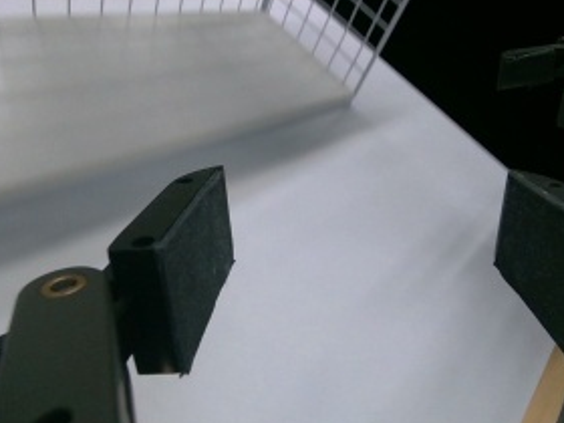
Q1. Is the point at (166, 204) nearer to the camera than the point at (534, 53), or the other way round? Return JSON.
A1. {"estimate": "point at (166, 204)"}

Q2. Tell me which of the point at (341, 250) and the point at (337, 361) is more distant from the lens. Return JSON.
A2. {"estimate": "point at (341, 250)"}

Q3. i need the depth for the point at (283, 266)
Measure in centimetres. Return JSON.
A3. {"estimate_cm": 30.1}

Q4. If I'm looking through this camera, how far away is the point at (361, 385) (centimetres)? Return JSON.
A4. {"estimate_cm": 26.2}

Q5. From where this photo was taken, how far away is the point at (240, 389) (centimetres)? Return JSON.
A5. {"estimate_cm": 23.8}

